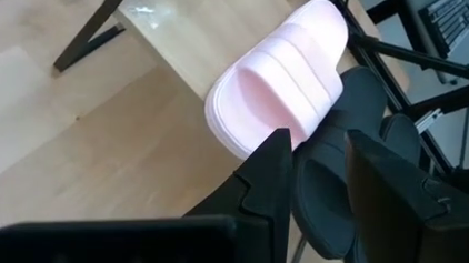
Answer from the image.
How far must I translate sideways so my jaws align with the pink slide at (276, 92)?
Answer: left: 0.019 m
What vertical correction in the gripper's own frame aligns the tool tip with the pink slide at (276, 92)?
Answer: down: 0.062 m
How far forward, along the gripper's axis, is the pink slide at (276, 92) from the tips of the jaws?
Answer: 0.192 m
